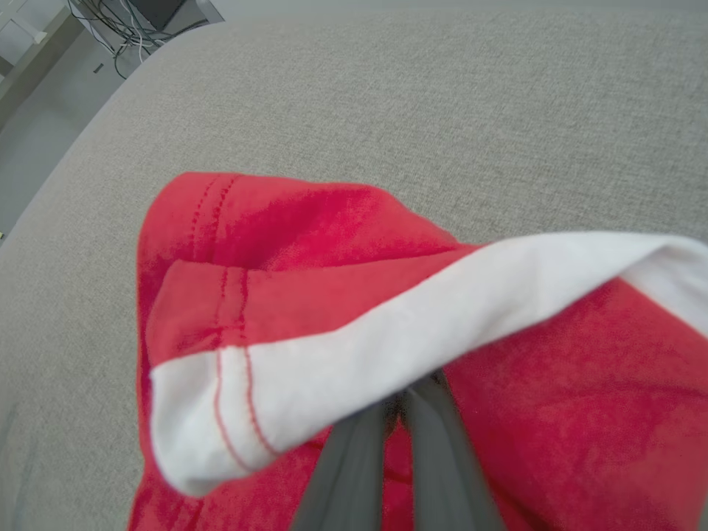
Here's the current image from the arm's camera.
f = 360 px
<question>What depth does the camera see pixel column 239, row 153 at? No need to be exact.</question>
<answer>Approx. 272 mm.</answer>
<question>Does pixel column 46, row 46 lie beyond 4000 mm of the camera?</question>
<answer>No.</answer>
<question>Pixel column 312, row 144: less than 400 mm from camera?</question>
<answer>Yes.</answer>
